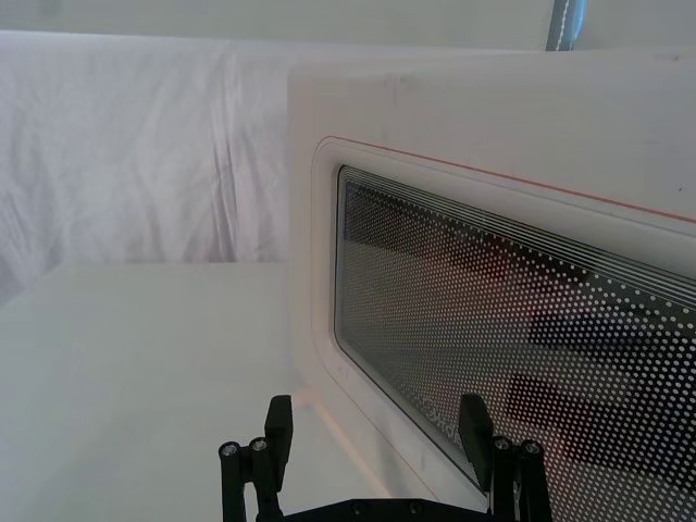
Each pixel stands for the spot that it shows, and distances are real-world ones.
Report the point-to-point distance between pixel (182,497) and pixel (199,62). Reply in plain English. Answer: A straight line from pixel (182,497) to pixel (199,62) would be 535 mm long.
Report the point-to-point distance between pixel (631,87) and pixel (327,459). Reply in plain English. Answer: A straight line from pixel (631,87) to pixel (327,459) would be 283 mm long.
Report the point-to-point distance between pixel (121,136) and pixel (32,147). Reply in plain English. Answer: A straight line from pixel (121,136) to pixel (32,147) would be 120 mm long.
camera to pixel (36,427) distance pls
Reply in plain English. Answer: The picture puts pixel (36,427) at a depth of 328 mm.
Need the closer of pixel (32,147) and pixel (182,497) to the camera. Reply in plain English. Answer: Between pixel (182,497) and pixel (32,147), the nearer to the camera turns out to be pixel (182,497).
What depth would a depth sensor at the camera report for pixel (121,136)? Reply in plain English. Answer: Seen from the camera, pixel (121,136) lies at a depth of 604 mm.
